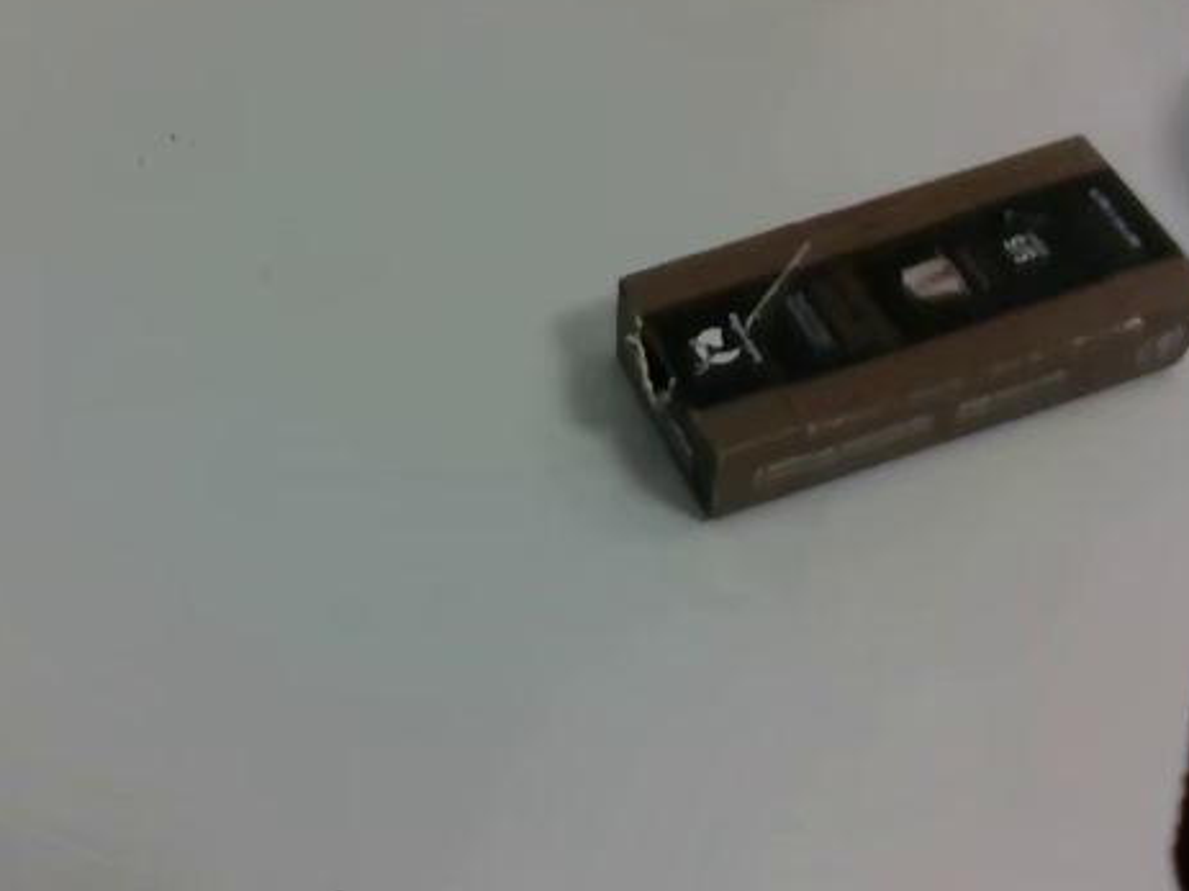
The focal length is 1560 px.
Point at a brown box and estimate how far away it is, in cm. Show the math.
Position in the image: (918, 329)
Endpoints: (645, 405), (1164, 234)
Apparent size = √((1164 − 645)² + (405 − 234)²) = 546 px
Actual size ≈ 15.3 cm
Distance from the camera = focal length × actual size ÷ apparent size = 1560 × 15.3 ÷ 546 = 43.7 cm
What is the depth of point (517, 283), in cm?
48.3
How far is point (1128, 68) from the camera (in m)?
0.54
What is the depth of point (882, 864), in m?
0.36
